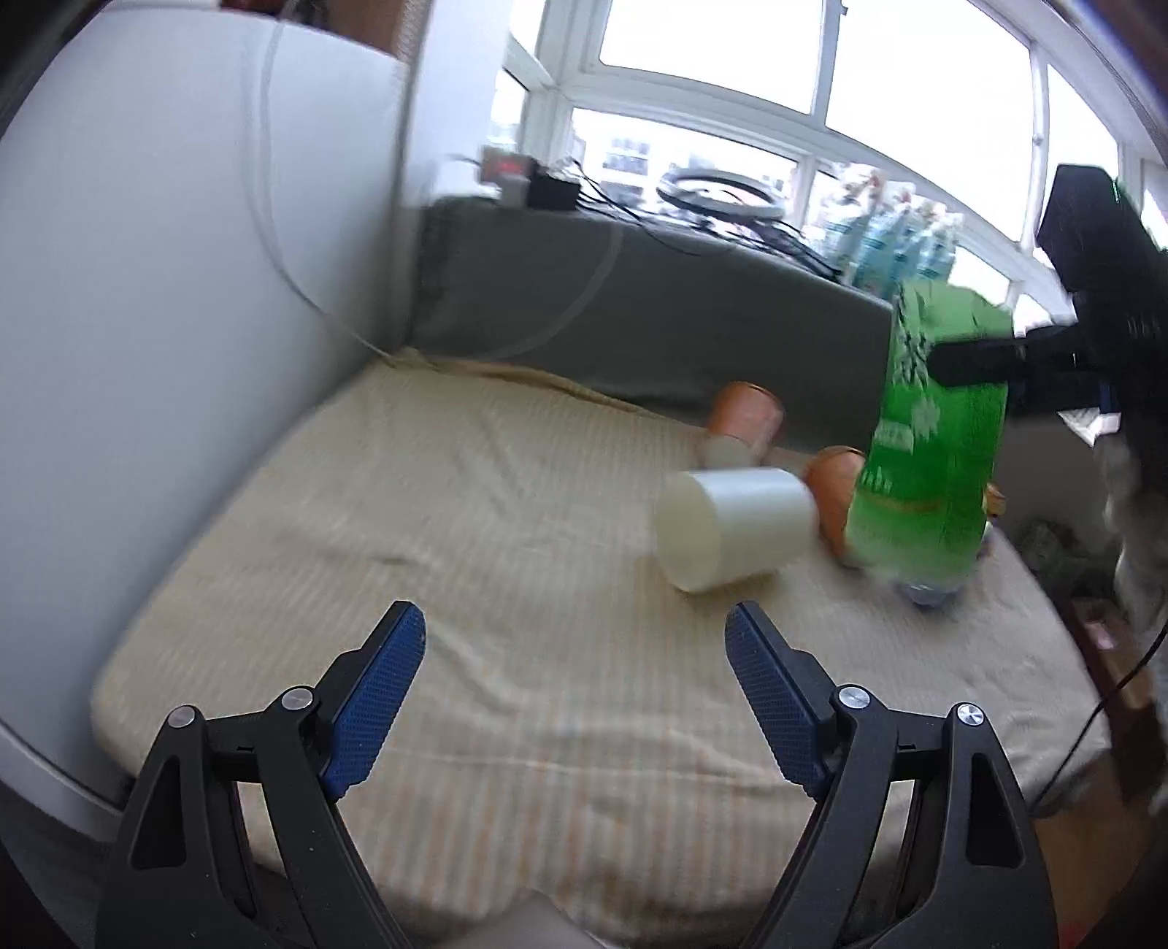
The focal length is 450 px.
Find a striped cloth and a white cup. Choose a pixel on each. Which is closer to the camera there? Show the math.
Striped cloth: at (577, 749), depth: about 18.0 cm
White cup: at (720, 525), depth: about 23.5 cm
Depths: 18.0 < 23.5
Closer to the camera: striped cloth
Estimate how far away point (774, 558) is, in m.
0.26
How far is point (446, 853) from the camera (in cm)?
12.9
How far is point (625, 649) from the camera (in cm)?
23.2
